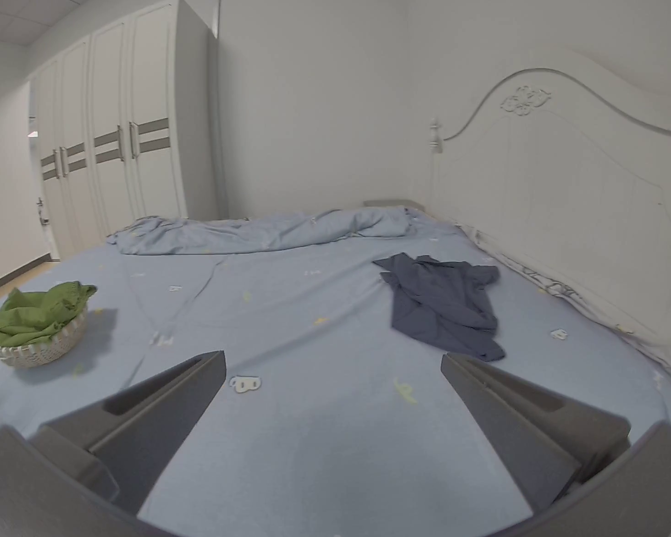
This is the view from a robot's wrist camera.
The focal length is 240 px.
[request] State how much farther from the camera the spot at <522, 237> is than the spot at <399, 312>. No need to be exact. Answer in a sentence.
[reply] The spot at <522, 237> sits 0.16 m further back.
[request] How far does the spot at <117, 235> sit from the spot at <371, 329>? No need to be exact. Tell me briefly.
[reply] ~1.37 m
[request] Could you estimate how far the spot at <371, 329> is from the camera? No need to be exact. Tell me briefly.
[reply] Around 0.47 m.
[request] Looking at this photo, what's the depth of the spot at <171, 83>? No need to be exact. Answer in a sentence.
[reply] The camera is 0.97 m from the spot at <171, 83>.
[request] Which of the spot at <536, 272> and the spot at <407, 137> is the camera farther from? Tell me briefly.
[reply] The spot at <407, 137>.
[request] Work out how far the spot at <407, 137> is from the spot at <171, 83>. No need to be exact. Tell me briefly.
[reply] About 1.71 m apart.
[request] What is the true 3D distance from the spot at <522, 237> to the spot at <536, 272>? No need to be exact. Answer in a sentence.
[reply] They're about 0.13 m apart.
[request] Under 0.5 m from the camera, the spot at <117, 235>?
[reply] no
